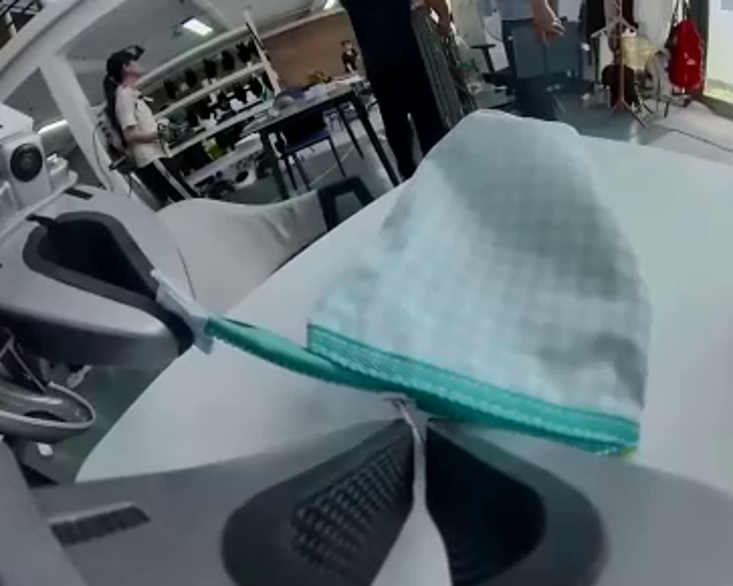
Prompt: Camera distance of the pouch at <499, 275>?
Response: About 12.3cm from the camera.

Prompt: From the pouch at <499, 275>, how far is pixel <200, 364>?
Response: Best guess: 21.6cm.

Prompt: Pixel <602, 287> closer than pixel <487, 150>?
Response: yep

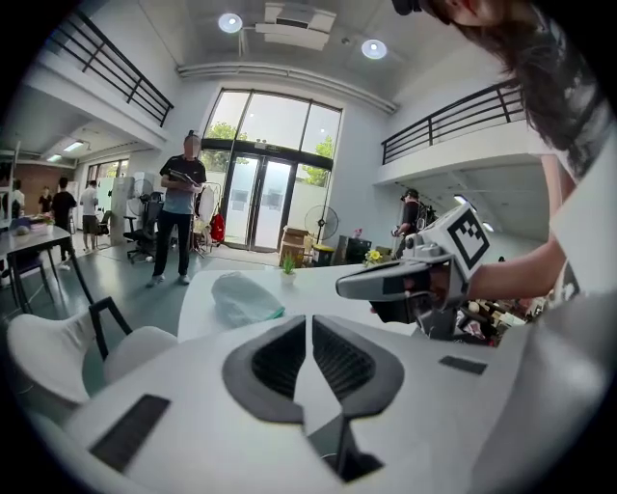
Prompt: Camera distance of pixel <268, 129>?
Response: About 307.2cm from the camera.

Prompt: From pixel <390, 179>, how far is pixel <421, 260>?
Response: Best guess: 379.4cm.

Prompt: Pixel <421, 260> closer than pixel <362, 173>?
Response: yep

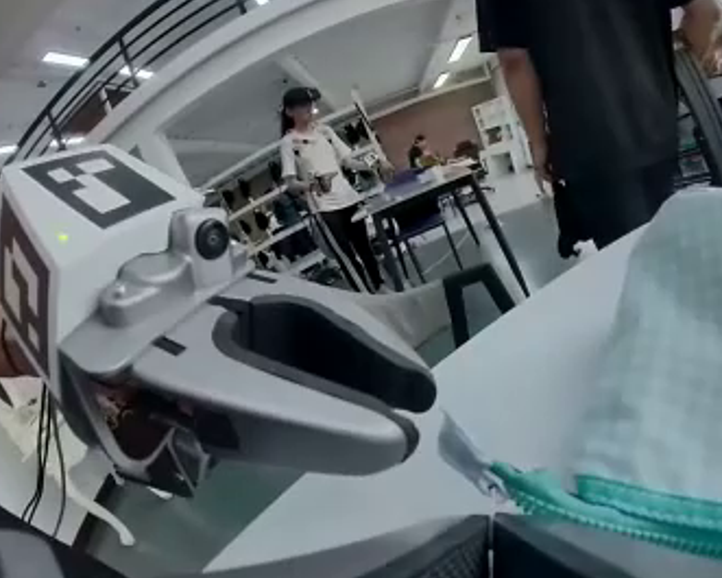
Prompt: Camera distance of pixel <480, 555>?
Response: About 7.4cm from the camera.

Prompt: From pixel <690, 491>, how far is pixel <265, 282>?
Response: Best guess: 20.3cm.

Prompt: Pixel <297, 422> closer than pixel <260, 561>?
Response: yep

